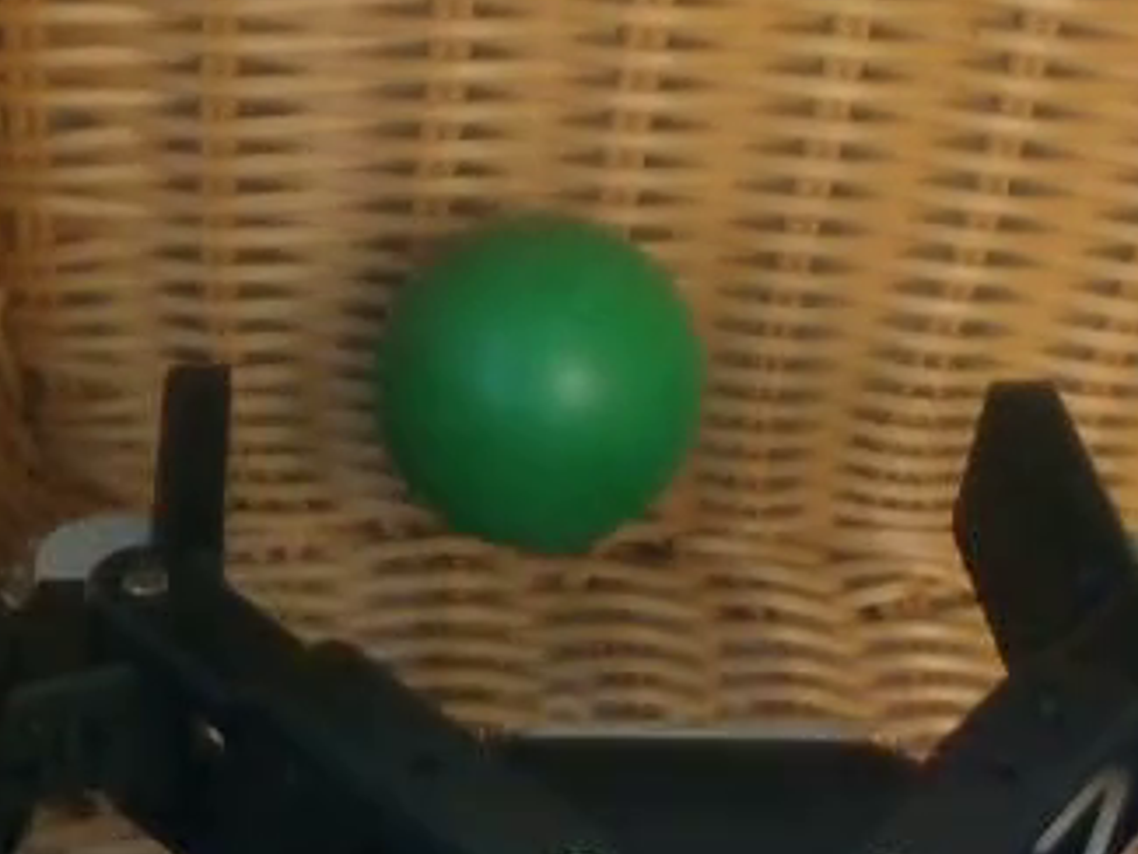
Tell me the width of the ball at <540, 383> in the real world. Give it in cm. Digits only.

4.3

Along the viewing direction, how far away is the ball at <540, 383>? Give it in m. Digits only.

0.271

